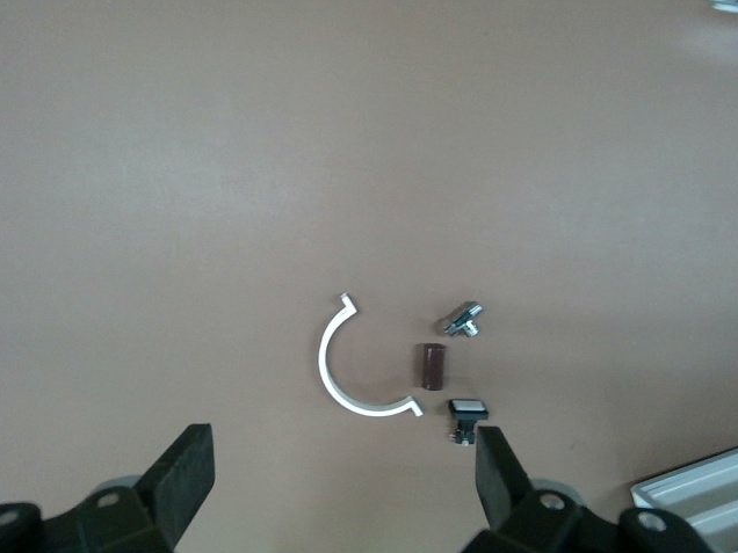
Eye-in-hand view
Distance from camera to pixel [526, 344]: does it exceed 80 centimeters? No
